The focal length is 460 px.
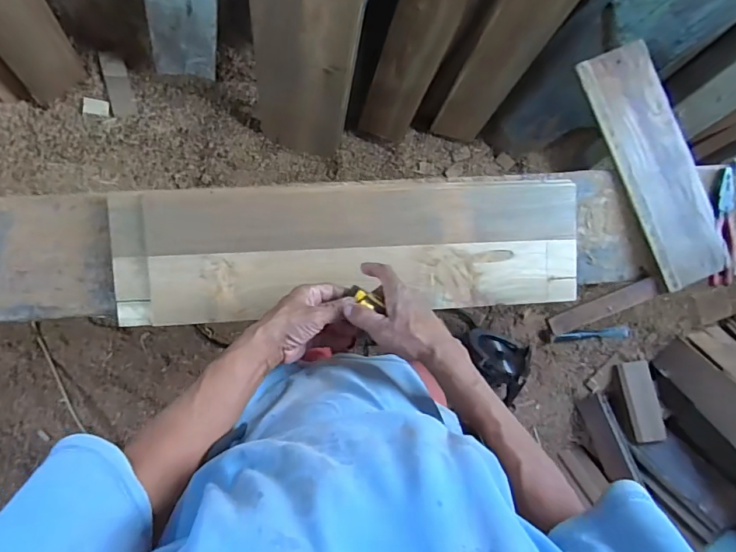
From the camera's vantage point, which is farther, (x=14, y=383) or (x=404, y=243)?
(x=14, y=383)

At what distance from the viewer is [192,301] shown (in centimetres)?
64.8

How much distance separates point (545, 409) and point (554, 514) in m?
1.113

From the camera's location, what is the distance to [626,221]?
76.0cm

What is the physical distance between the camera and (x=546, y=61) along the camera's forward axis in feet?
3.132

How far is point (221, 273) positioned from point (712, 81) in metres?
0.959

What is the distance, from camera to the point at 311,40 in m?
0.808

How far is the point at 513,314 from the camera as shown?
1374 mm

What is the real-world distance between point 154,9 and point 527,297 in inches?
32.18

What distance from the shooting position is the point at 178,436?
43.2 centimetres

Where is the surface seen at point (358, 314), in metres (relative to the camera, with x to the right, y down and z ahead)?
(-0.011, 0.046, 0.547)

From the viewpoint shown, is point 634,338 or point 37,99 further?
point 634,338

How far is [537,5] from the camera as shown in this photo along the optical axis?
76.4cm

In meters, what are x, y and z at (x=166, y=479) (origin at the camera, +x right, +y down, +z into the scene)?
(-0.177, 0.178, 0.403)

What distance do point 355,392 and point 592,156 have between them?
0.952m

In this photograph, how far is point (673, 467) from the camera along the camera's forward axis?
4.284 feet

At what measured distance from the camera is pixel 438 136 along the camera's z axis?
1.202 m

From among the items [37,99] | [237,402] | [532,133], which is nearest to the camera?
[237,402]

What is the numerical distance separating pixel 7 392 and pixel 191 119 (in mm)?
925

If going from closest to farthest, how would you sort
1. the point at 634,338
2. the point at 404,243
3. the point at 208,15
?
the point at 404,243 → the point at 208,15 → the point at 634,338

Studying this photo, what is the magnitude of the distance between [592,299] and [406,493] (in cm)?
57.7

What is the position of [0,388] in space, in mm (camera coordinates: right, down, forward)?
(-1012, 309, 1265)

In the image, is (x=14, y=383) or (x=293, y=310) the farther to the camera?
(x=14, y=383)
